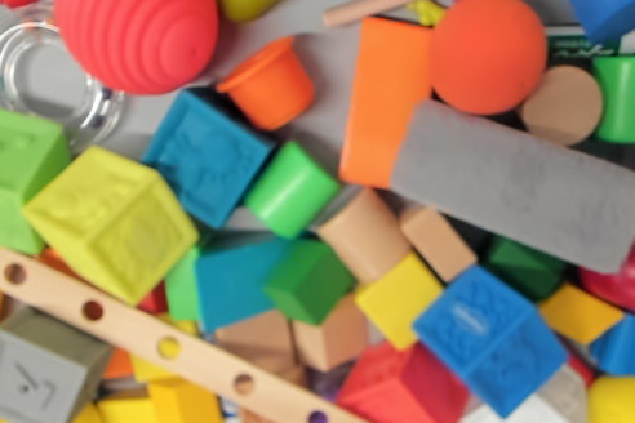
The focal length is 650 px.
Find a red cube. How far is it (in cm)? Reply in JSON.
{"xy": [404, 392], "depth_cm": 37.5}
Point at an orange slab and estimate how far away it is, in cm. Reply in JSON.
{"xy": [381, 101], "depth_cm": 37.2}
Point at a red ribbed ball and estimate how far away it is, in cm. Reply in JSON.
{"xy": [136, 23], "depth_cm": 31.0}
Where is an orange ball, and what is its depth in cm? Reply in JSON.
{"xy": [488, 52], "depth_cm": 31.9}
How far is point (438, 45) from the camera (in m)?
0.33
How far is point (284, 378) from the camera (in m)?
0.42
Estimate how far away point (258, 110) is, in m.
0.36
